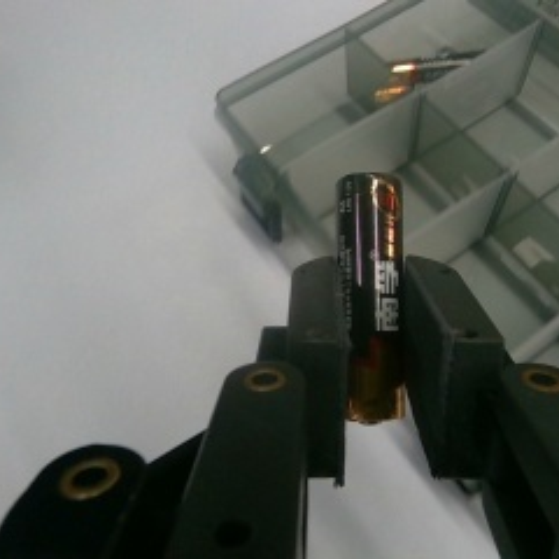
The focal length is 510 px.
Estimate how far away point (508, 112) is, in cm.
23.6
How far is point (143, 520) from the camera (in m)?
0.06
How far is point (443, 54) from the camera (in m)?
0.26
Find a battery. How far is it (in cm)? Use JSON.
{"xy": [369, 192], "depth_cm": 9.8}
